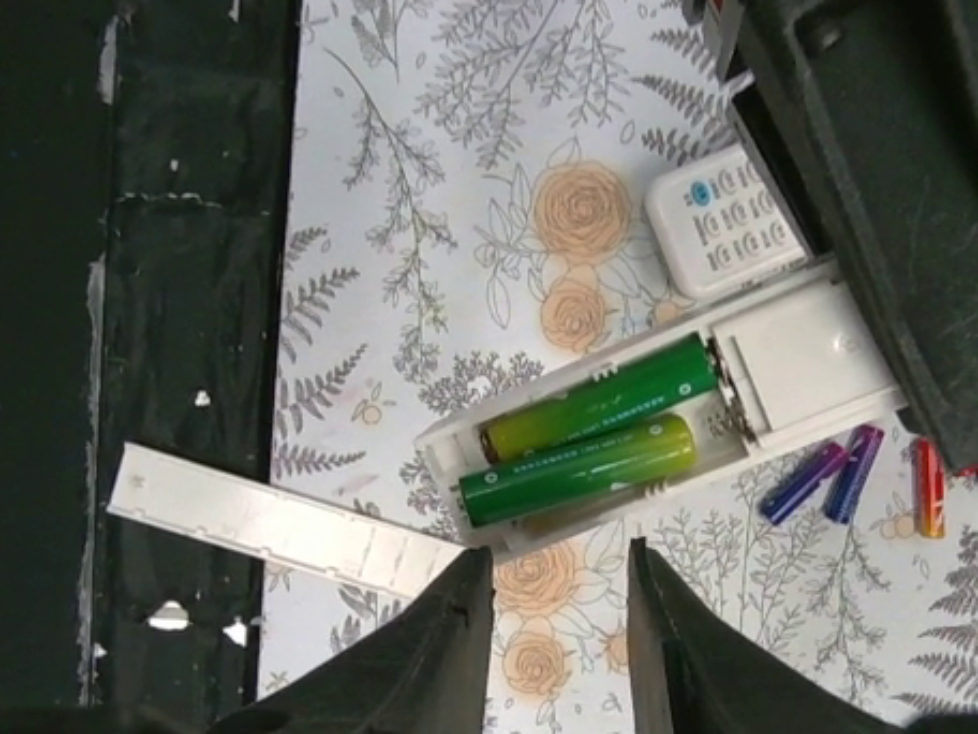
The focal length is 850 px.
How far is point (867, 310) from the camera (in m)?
0.136
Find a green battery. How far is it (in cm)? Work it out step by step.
Position in the image: (644, 451)
Edge pixels: (466, 506), (692, 437)
Size in pixels = √((692 - 466)² + (506 - 437)²) = 236 px
True size ≈ 4.2 cm
Depth = focal length × true size / size in pixels = 850 × 4.2 / 236 = 15.1 cm
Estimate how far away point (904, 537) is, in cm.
36.6
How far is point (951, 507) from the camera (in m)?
0.366
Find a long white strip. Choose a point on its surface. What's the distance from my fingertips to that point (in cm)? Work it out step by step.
Where the fingertips would meet: at (559, 564), depth ≈ 14.9 cm
Long white strip: at (164, 490), depth ≈ 33.3 cm
Ahead = object depth - fingertip depth = 33.3 - 14.9 = 18.4 cm
Right of the fingertips ≈ -15.9 cm
Down from the fingertips ≈ -0.5 cm
Straight-line distance = √(ahead² + right² + down²) = √(18.4² + (-15.9)² + (-0.5)²) = 24.3 cm
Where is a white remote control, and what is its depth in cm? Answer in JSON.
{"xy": [725, 237], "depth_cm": 31.9}
